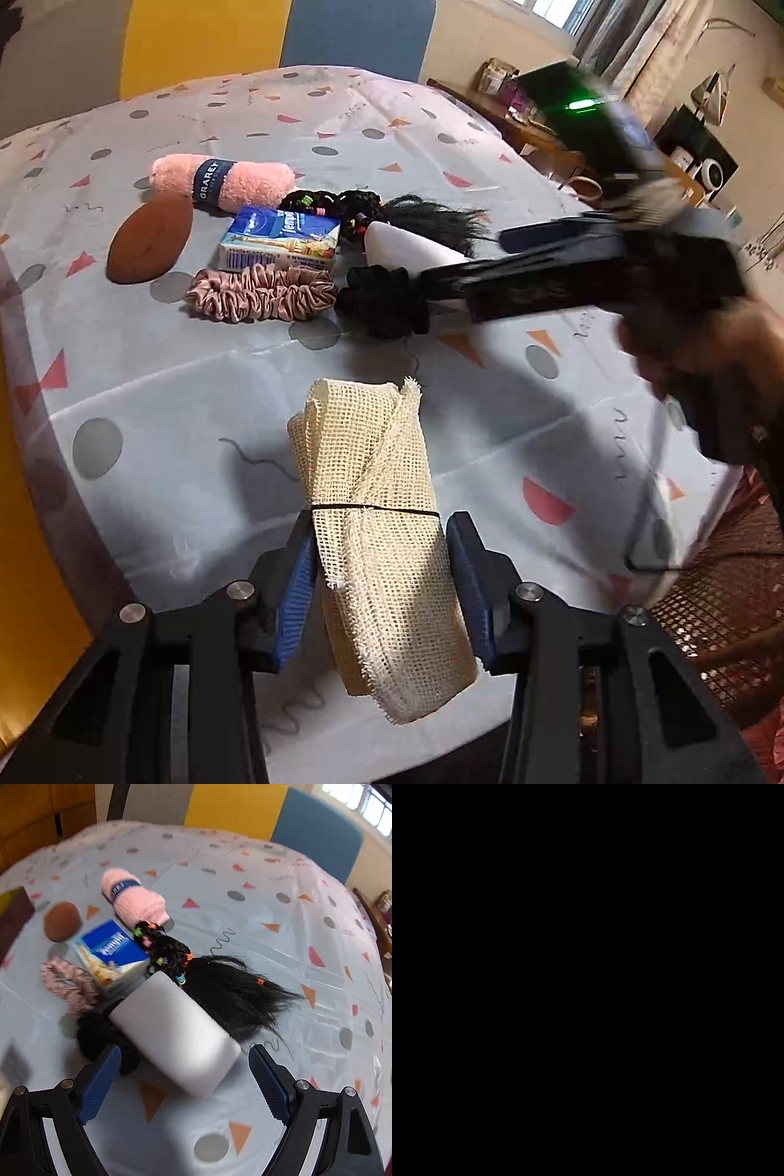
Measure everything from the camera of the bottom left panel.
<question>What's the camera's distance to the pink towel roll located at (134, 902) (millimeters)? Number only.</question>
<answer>185</answer>
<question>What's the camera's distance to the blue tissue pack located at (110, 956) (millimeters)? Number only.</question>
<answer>155</answer>
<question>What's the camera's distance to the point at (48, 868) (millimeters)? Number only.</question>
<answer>296</answer>
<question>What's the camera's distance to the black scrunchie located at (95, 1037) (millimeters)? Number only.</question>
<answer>119</answer>
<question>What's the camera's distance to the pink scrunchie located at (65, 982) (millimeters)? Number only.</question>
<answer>146</answer>
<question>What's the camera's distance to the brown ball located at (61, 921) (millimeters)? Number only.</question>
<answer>155</answer>
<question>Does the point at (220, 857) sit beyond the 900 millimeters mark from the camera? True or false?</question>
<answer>False.</answer>
